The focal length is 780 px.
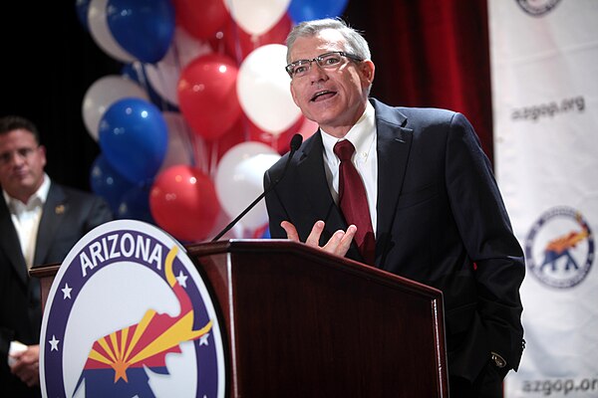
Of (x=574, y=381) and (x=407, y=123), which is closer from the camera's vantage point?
(x=407, y=123)

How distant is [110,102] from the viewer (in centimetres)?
415

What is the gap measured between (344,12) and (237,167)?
48.4 inches

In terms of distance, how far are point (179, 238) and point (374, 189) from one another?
6.34 feet

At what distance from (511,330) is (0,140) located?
9.71 feet

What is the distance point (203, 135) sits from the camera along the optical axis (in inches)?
152

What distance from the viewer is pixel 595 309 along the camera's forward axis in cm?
333

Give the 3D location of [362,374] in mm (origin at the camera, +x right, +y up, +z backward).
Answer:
(126, -350, -1545)

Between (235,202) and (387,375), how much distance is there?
81.2 inches

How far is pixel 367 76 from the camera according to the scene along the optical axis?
7.43ft

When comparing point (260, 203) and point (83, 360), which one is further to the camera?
point (260, 203)

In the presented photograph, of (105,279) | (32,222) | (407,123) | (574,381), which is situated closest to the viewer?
(105,279)

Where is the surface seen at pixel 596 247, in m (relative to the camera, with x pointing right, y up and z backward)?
(1.27, -0.21, -3.31)

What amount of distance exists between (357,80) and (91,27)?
7.57 ft

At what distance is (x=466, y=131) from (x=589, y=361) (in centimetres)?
170

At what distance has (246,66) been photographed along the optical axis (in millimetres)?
3551

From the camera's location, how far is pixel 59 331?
1.63 meters

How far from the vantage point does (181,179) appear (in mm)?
3699

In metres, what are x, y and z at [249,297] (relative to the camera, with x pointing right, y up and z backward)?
(-0.09, -0.17, -1.38)

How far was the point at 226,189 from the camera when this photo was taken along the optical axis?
142 inches

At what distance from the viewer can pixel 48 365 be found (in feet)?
5.38

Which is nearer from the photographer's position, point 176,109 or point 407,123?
point 407,123

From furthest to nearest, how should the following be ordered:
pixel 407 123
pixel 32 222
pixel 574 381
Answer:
pixel 32 222
pixel 574 381
pixel 407 123
